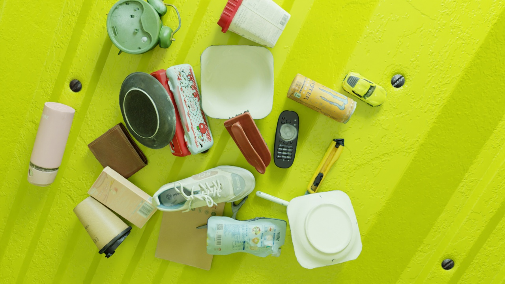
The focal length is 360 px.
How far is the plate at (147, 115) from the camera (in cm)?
80.4
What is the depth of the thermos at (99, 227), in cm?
88.2
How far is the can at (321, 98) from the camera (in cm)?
79.9
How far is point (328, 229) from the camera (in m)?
0.800
